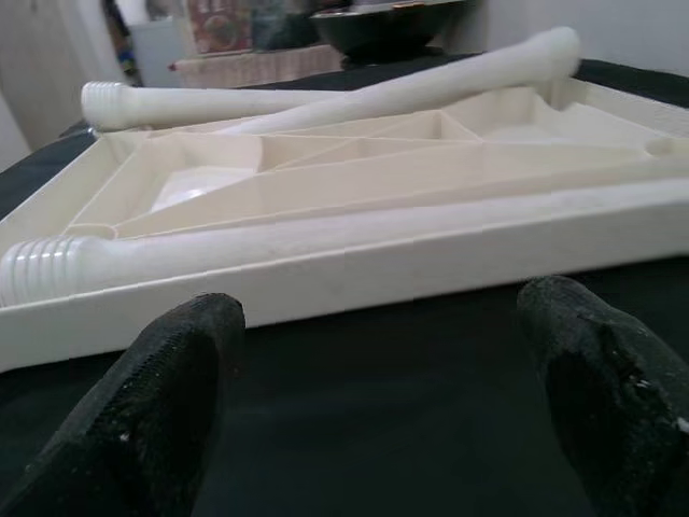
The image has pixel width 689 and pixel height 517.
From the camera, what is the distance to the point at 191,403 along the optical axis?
0.238 ft

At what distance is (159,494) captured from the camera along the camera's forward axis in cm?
6.4

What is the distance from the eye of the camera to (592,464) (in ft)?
0.236

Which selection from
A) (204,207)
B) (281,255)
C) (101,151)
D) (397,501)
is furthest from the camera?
(101,151)

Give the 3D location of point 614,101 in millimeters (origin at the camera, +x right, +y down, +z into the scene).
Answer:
(244, -140, 395)

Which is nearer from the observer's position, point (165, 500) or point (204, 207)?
point (165, 500)

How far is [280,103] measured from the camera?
43.9 cm

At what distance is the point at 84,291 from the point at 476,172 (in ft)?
0.813

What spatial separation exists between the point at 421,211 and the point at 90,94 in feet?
1.171

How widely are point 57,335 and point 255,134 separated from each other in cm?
26.7

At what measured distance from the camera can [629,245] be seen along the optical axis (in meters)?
0.213

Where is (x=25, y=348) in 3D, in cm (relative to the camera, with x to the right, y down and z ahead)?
(-13.1, 3.8, 18.0)

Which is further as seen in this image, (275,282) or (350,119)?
(350,119)

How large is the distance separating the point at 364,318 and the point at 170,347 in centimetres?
14.7

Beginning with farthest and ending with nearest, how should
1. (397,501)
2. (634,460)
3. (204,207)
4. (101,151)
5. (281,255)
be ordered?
1. (101,151)
2. (204,207)
3. (281,255)
4. (397,501)
5. (634,460)

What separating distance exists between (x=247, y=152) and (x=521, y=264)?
262mm

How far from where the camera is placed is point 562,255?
0.690 ft

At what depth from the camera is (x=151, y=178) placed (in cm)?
38.1

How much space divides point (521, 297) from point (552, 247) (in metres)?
0.124

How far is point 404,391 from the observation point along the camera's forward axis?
0.572 ft

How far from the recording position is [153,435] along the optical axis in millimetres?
63

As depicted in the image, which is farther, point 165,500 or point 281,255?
point 281,255

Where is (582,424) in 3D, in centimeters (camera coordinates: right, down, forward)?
(4.0, 2.8, 7.4)
